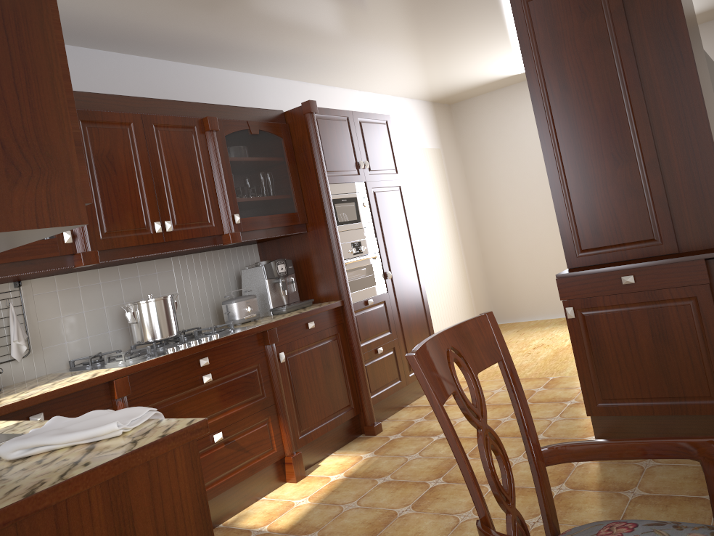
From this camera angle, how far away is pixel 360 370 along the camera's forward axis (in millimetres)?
3879

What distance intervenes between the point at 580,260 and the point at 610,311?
0.31 metres

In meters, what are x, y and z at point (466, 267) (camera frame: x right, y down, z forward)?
(1.13, -0.01, 6.68)

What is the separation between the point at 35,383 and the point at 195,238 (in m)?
0.96

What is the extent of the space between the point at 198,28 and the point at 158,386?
190 centimetres

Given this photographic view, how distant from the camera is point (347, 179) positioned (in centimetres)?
415

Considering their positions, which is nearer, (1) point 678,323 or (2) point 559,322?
(1) point 678,323

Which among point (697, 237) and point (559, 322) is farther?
point (559, 322)

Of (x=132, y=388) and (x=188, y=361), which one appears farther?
(x=188, y=361)

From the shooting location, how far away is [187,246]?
10.5 ft

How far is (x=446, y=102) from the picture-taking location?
678 centimetres

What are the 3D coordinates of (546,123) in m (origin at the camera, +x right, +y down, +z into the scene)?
(0.93, -0.71, 3.10)

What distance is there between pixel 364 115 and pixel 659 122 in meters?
2.10

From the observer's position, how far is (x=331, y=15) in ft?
11.8

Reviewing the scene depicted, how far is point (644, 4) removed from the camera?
2794 mm

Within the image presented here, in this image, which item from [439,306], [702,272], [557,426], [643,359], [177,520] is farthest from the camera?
[439,306]

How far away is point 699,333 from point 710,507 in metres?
0.74

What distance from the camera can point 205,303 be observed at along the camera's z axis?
3814 mm

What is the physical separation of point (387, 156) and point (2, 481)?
3.69 meters

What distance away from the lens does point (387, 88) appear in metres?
5.62

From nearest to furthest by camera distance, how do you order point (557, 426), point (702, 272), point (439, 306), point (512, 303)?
point (702, 272) → point (557, 426) → point (439, 306) → point (512, 303)

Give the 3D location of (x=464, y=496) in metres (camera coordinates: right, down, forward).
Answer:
(0.45, 0.95, 2.77)

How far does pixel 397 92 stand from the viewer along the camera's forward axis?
587cm
